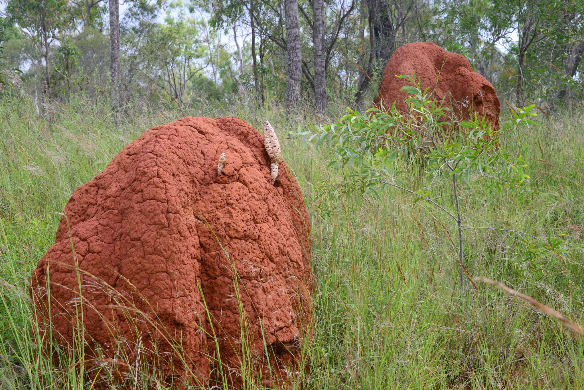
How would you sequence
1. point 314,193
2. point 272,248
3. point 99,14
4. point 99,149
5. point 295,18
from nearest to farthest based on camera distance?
point 272,248
point 314,193
point 99,149
point 295,18
point 99,14

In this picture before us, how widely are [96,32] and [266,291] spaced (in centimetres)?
2856

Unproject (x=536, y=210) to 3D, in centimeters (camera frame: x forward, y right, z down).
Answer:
(351, 216, 14)

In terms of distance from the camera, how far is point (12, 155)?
3.77m

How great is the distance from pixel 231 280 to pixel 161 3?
25769 millimetres

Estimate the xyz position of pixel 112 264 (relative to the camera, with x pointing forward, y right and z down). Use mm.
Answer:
(1769, -800, 307)

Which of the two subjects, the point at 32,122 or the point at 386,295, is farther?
the point at 32,122

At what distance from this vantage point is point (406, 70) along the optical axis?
5.20 meters

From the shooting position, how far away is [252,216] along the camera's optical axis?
2.07m

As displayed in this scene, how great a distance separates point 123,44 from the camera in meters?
22.9

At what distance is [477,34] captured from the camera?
1089 centimetres

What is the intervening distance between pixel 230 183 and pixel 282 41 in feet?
39.3

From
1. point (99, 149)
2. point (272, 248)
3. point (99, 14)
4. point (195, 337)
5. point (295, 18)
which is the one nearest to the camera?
point (195, 337)

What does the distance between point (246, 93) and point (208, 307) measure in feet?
22.1

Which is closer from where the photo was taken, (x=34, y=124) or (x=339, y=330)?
(x=339, y=330)

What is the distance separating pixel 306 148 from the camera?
4.47m

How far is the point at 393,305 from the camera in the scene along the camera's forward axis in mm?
2174

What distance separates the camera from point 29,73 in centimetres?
2622

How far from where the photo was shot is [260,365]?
1.81 meters

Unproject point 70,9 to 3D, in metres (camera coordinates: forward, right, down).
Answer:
(15.08, -8.40, -7.03)

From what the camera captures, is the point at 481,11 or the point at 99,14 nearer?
the point at 481,11

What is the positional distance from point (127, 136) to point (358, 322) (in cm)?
365

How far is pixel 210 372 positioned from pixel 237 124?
1.47 m
